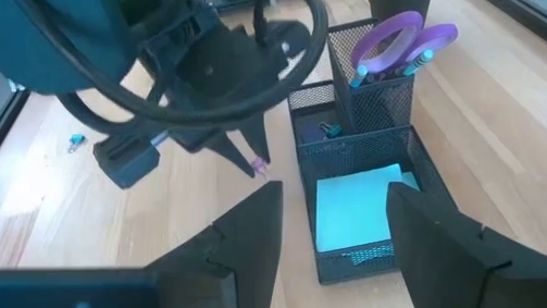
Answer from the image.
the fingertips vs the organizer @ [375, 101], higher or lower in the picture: lower
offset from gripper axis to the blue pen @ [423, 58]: right 7.0 centimetres, up 2.6 centimetres
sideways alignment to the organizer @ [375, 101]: right 4.6 centimetres
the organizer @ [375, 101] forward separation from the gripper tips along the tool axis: 18.5 centimetres
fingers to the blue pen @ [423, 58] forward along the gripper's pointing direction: 15.0 centimetres
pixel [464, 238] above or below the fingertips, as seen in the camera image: below
